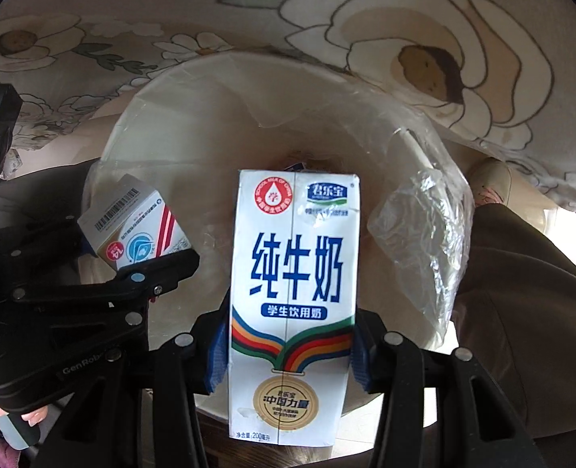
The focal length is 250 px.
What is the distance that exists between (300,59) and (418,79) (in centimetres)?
5.6

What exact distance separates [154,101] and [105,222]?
101mm

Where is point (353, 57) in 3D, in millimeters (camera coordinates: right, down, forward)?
(26, -70, 76)

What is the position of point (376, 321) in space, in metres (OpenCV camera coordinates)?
(0.034, 0.034, 0.087)

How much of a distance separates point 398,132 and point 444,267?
6.6 centimetres

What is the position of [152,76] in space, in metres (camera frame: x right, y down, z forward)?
(-0.095, -0.111, 0.127)

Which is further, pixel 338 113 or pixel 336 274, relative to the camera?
pixel 338 113

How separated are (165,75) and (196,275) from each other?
20.8 cm

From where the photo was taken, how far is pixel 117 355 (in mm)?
58

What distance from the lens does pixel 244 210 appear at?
9.4cm

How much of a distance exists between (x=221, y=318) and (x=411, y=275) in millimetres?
90

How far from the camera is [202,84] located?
0.144 m

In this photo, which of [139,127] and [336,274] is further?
[139,127]

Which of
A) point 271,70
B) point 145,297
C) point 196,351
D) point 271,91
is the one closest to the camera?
point 196,351

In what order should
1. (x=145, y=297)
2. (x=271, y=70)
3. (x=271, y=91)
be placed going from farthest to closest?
1. (x=271, y=91)
2. (x=271, y=70)
3. (x=145, y=297)

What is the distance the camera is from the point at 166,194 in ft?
0.755

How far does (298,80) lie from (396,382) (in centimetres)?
14.1

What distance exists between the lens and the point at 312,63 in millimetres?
96

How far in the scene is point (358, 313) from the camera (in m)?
0.092

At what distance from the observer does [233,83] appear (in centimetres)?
14.3

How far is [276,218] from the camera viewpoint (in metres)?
0.092

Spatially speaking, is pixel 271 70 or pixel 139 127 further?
pixel 139 127

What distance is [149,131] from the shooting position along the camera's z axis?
0.541 ft
